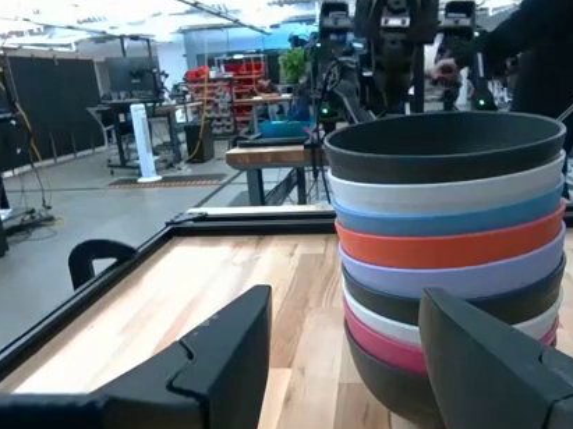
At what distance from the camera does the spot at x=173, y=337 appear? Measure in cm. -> It's roughly 48.2 cm from the lens.
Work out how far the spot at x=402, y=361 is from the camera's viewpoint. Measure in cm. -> It's roughly 26.8 cm from the lens.
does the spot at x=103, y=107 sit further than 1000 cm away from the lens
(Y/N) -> N
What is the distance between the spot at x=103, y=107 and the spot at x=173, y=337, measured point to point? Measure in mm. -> Roughly 5109 mm.
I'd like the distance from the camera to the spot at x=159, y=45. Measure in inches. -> About 205.6 in from the camera.
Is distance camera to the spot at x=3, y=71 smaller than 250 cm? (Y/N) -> N
